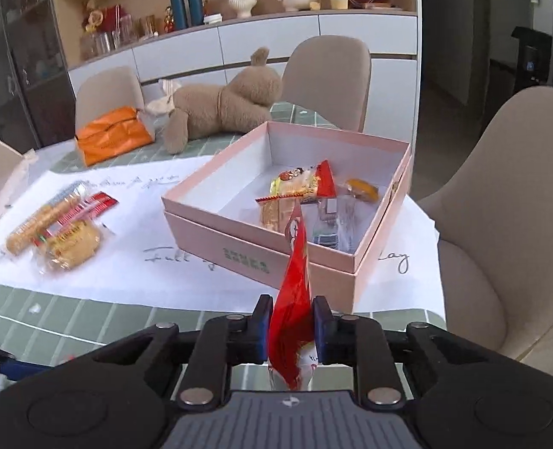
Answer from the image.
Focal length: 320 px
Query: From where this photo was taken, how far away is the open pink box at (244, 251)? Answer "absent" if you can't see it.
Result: 10.3 inches
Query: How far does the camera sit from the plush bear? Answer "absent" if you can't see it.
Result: 20.5 inches
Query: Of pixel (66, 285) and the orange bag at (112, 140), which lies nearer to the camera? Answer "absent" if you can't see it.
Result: Pixel (66, 285)
